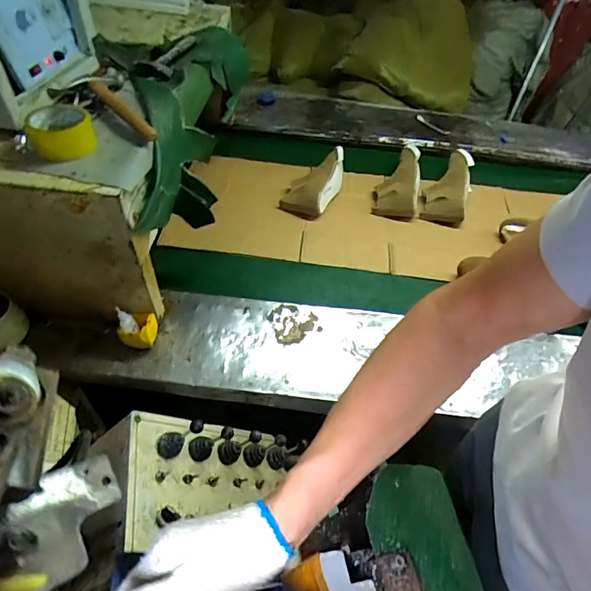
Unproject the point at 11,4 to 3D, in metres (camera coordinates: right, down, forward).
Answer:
(-0.470, -0.480, 0.699)

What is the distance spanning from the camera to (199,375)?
83.6cm

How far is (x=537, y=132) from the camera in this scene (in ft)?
4.966

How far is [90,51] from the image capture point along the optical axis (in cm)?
88.3

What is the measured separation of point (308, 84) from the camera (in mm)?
2013

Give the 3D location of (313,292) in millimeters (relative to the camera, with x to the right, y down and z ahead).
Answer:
(49, -8, 1142)

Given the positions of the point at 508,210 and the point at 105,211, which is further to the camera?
the point at 508,210

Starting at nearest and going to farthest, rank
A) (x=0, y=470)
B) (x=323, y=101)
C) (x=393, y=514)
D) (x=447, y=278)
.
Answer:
1. (x=0, y=470)
2. (x=393, y=514)
3. (x=447, y=278)
4. (x=323, y=101)

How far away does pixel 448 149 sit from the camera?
1427mm

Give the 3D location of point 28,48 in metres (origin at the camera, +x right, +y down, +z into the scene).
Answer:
(-0.471, -0.435, 0.746)

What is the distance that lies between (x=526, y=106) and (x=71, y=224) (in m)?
2.298

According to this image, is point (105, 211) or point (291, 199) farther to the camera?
point (291, 199)

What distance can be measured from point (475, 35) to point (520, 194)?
97.0cm

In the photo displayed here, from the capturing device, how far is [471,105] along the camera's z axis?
1.946m

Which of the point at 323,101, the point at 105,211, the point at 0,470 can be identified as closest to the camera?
the point at 0,470

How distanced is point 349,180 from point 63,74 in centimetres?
77.3

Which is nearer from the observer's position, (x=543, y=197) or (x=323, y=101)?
(x=543, y=197)

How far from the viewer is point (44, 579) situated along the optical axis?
307mm

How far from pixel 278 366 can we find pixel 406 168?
763 millimetres

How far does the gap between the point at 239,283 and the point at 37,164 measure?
0.555 meters

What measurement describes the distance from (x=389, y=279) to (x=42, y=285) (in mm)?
796

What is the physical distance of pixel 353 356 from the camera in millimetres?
900

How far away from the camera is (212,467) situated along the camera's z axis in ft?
2.320
